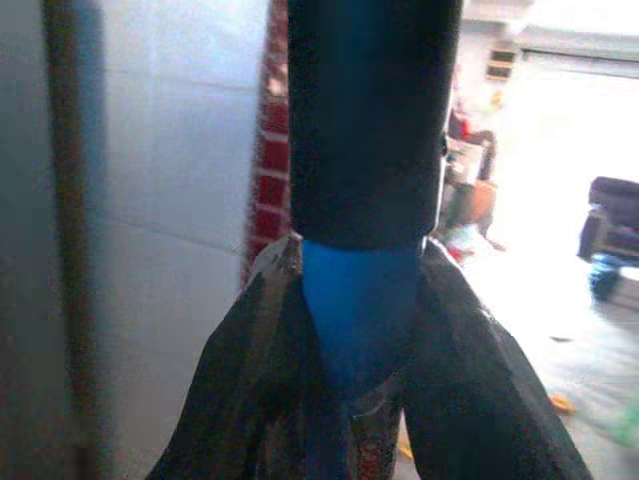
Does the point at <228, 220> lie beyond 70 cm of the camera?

no

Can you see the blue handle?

yes

